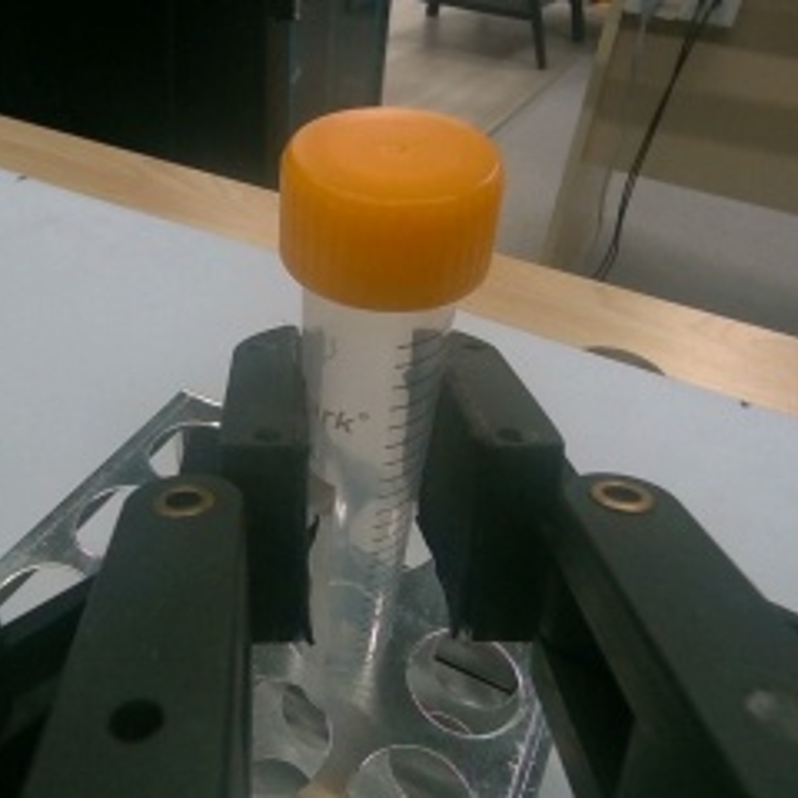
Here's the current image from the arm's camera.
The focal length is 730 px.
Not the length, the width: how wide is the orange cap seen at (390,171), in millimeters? Probably around 18 mm.
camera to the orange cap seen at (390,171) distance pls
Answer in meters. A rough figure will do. Roughly 0.06 m from the viewpoint.
